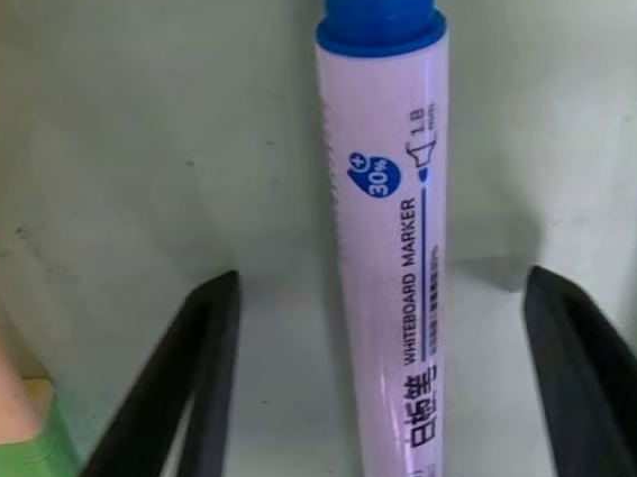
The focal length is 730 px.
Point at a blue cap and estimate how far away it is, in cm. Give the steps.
Location: (383, 20)
Endpoints: (325, 6), (435, 6)
Size in pixels = 435 - 325 = 110 px
True size ≈ 1.3 cm
Depth = focal length * true size / size in pixels = 730 * 1.3 / 110 = 8.6 cm
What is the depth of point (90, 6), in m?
0.09
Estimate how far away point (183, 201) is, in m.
0.11
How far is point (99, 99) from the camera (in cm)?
10.2
